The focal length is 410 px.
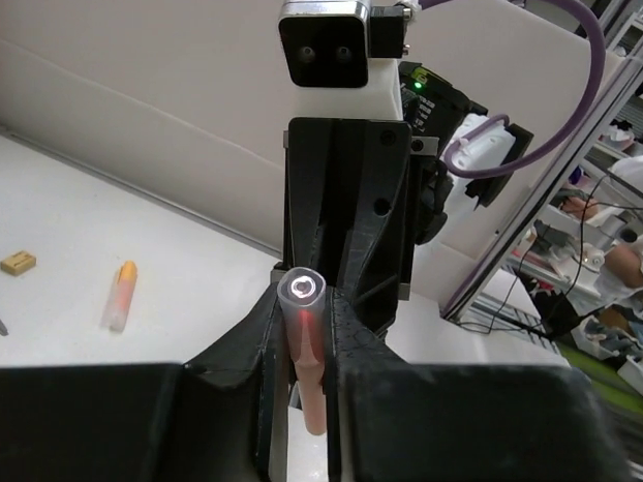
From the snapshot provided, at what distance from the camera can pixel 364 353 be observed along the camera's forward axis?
0.083m

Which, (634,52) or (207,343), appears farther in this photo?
(634,52)

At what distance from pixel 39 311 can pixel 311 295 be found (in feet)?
1.651

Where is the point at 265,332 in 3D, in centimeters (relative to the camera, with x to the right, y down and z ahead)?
(-1.3, 2.2, 9.6)

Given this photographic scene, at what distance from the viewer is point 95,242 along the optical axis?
2.015 feet

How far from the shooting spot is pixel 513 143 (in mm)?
472

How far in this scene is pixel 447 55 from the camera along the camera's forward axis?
649 millimetres

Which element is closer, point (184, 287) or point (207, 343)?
point (207, 343)

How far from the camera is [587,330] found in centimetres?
287.7

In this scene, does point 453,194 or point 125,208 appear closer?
point 453,194

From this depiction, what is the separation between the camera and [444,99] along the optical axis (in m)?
0.259

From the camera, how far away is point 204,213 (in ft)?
2.763

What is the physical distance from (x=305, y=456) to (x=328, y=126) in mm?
406

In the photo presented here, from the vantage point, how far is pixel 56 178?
2.315 feet

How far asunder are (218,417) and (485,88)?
2.391ft

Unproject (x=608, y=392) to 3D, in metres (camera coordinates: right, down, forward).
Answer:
(1.800, 0.950, 2.468)

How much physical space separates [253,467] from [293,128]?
15.6cm

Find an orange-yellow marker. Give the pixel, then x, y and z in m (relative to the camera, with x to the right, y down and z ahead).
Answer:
(120,296), at (-0.269, 0.074, 0.540)
